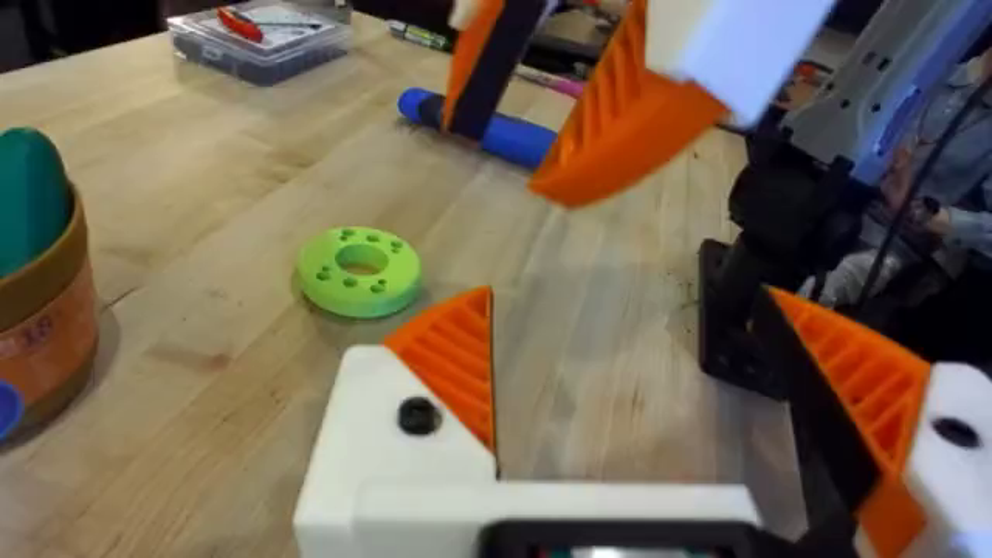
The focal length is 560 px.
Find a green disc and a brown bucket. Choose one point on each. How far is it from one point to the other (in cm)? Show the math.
Green disc: at (360, 262), depth ~ 43.2 cm
Brown bucket: at (47, 293), depth ~ 24.7 cm
Gap across the image ~ 9.6 cm
Depth gap = 43.2 - 24.7 = 18.5 cm
Total distance = sqrt(gap across the image**2 + depth gap**2) = sqrt(9.6**2 + 18.5**2) = 20.8 cm
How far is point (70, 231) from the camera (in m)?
0.254
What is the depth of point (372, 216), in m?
0.499
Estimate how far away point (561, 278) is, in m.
0.488
